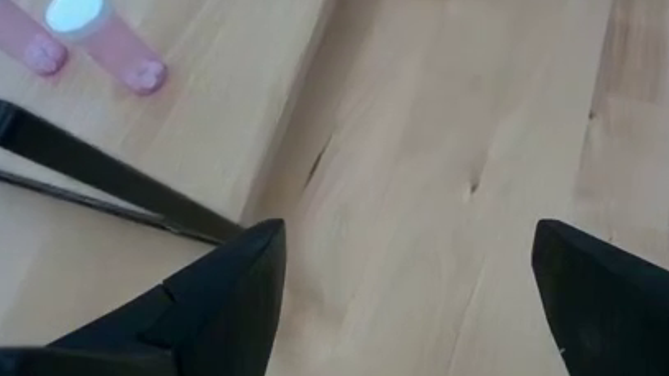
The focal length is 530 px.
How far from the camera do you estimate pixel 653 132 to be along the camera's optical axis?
0.269m

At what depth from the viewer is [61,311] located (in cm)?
30.7

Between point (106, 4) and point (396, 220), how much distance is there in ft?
0.569

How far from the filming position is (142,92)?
285mm

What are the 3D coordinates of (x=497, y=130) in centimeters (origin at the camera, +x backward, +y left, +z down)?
(-28.7, -9.0, -3.2)

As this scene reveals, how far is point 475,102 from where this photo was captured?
0.295 metres

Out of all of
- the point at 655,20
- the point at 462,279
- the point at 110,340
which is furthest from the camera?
the point at 655,20

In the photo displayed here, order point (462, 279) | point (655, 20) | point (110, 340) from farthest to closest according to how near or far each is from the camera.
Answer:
1. point (655, 20)
2. point (462, 279)
3. point (110, 340)

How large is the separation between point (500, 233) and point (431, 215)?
36mm

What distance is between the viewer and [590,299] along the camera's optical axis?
0.082 metres

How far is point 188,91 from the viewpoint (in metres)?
0.283

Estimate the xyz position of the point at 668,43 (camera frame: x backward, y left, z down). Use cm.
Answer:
(-28.3, -18.7, -8.1)

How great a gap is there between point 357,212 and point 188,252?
0.097 meters

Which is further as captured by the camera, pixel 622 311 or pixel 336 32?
pixel 336 32

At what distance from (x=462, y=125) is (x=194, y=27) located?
15.9cm

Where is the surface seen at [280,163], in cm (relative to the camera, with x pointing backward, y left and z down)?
(-30.8, 3.1, -1.4)

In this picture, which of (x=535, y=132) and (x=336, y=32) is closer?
(x=535, y=132)

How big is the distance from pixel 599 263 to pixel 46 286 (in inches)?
12.34

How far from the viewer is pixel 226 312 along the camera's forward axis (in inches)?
2.98

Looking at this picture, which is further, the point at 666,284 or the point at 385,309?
the point at 385,309

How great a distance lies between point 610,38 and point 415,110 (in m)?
0.119

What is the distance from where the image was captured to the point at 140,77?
0.282 m

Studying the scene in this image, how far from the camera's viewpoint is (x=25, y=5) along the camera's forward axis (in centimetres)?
33.0
